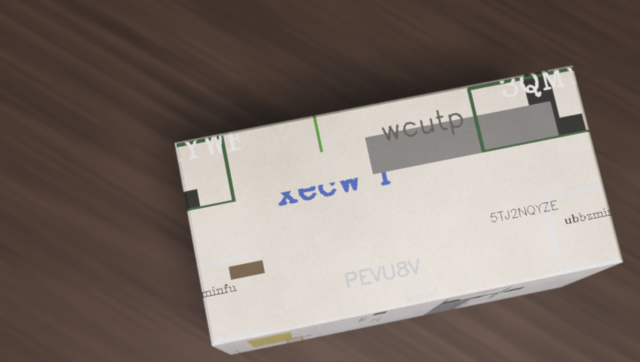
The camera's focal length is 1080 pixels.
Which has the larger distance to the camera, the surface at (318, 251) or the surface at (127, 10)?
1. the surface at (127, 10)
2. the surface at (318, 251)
1
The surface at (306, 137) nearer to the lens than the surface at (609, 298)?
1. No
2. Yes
2
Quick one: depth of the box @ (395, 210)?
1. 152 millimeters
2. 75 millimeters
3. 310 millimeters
3
